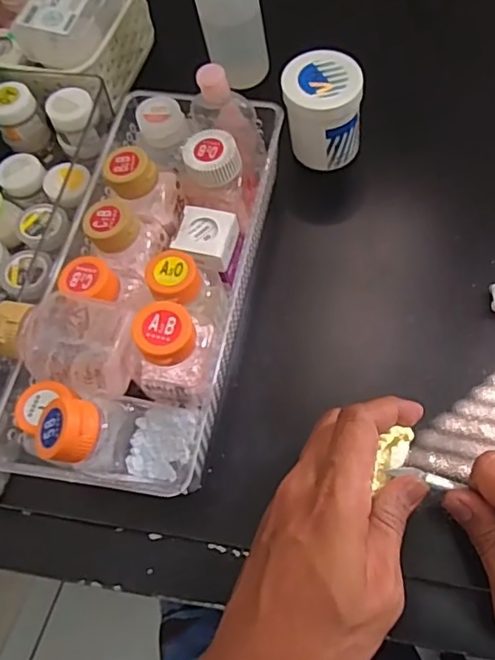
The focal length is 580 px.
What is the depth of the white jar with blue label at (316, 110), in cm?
42.8
